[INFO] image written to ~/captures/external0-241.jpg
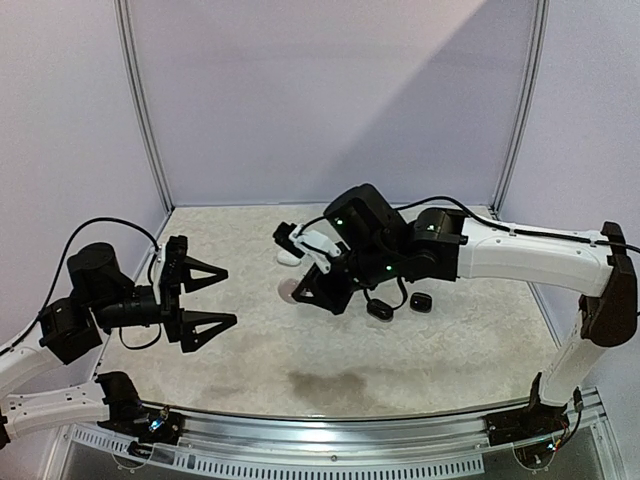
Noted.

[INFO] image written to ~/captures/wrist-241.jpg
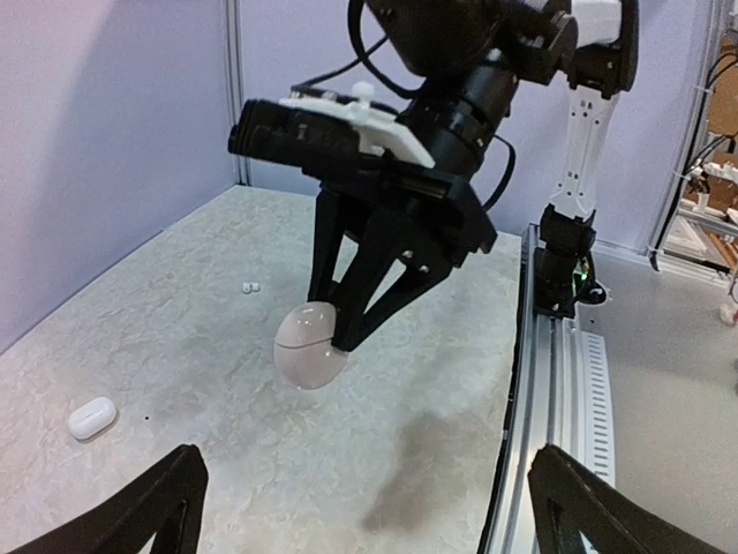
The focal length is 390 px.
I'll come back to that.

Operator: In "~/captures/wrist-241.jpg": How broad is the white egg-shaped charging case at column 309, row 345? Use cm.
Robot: 3.3
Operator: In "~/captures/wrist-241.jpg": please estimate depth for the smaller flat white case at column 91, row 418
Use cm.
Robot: 35.2
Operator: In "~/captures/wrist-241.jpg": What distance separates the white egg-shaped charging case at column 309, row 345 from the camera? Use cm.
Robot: 19.9
